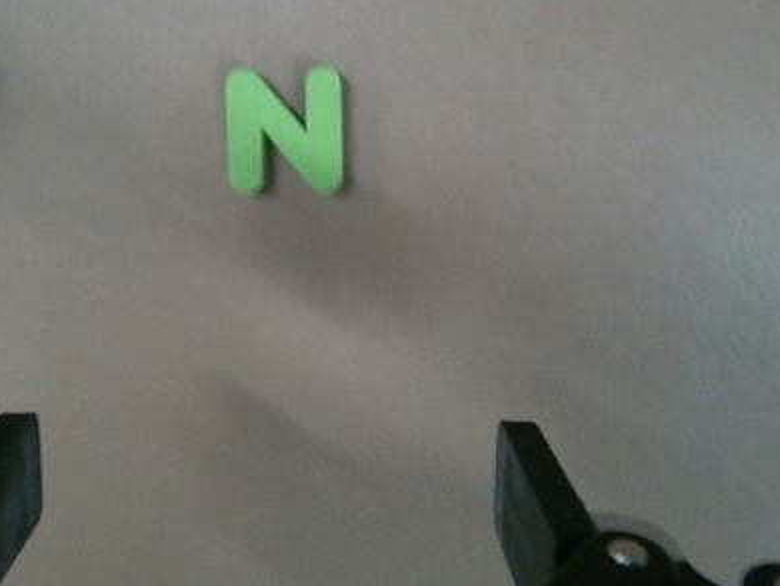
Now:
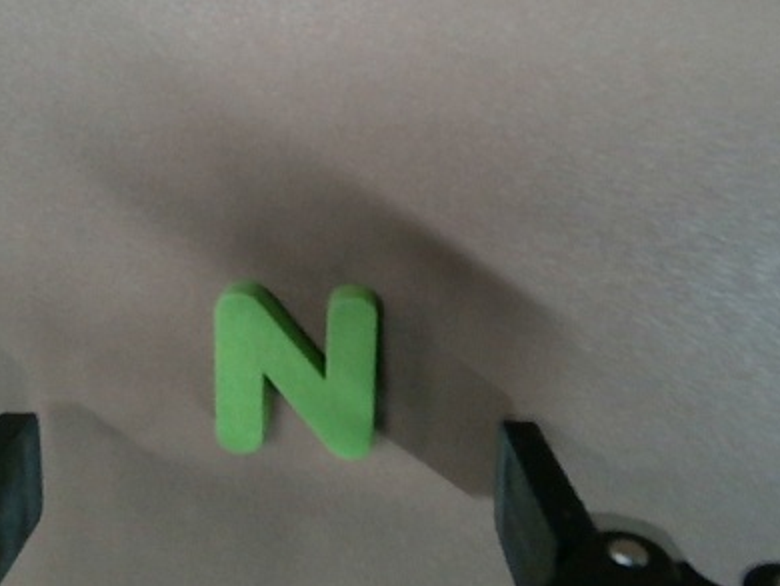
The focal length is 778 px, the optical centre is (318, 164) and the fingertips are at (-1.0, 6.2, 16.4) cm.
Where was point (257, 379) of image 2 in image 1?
[258, 133]
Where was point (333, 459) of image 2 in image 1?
[314, 194]
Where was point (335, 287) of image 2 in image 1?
[310, 65]
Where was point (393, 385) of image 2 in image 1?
[356, 139]
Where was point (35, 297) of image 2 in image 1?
[98, 89]
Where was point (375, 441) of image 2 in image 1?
[344, 183]
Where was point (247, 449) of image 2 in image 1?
[251, 186]
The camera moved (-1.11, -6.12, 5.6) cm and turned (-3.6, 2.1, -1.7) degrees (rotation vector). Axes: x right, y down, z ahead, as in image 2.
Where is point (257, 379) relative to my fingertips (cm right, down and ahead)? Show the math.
In image 1: (258, 133)
Lens distortion: small
Corrected for the turn = (258, 133) rotated by (3.6, -2.1, 1.7) degrees = (231, 81)
Disparity in y = 81 − 379 = -298 px
Pixels from centre = 81 − 164 = -83 px
Depth = (focal length × move down − pixels from centre × move ahead) / disparity = (778 × (-6.12) − (-83) × 5.6) / (-298) = (-4761.36 − (-464.8)) / (-298) = -4296.56 / (-298) = 14.4 cm
Right of the camera = (x − centre x) × depth / focal length = (257 − 318) × 14.4 / 778 = -1.1 cm
Down from the camera = (y − centre y) × depth / focal length = (379 − 164) × 14.4 / 778 = 4.0 cm
From the fingertips = (right, down, depth) − fingertips = (-1.1, 4.0, 14.4) − (-1.0, 6.2, 16.4) = (-0.1, -2.2, -2.0) cm
Would closing now pinch that exact spot? no
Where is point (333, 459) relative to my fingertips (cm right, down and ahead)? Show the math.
In image 1: (314, 194)
Lens distortion: small
Corrected for the turn = (314, 194) rotated by (3.6, -2.1, 1.7) degrees = (285, 145)
Disparity in y = 145 − 459 = -314 px
Pixels from centre = 145 − 164 = -19 px
Depth = (focal length × move down − pixels from centre × move ahead) / disparity = (778 × (-6.12) − (-19) × 5.6) / (-314) = (-4761.36 − (-106.4)) / (-314) = -4654.96 / (-314) = 14.8 cm
Right of the camera = (x − centre x) × depth / focal length = (333 − 318) × 14.8 / 778 = 0.3 cm
Down from the camera = (y − centre y) × depth / focal length = (459 − 164) × 14.8 / 778 = 5.6 cm
From the fingertips = (right, down, depth) − fingertips = (0.3, 5.6, 14.8) − (-1.0, 6.2, 16.4) = (1.3, -0.6, -1.6) cm
Would closing now pinch that exact spot? yes
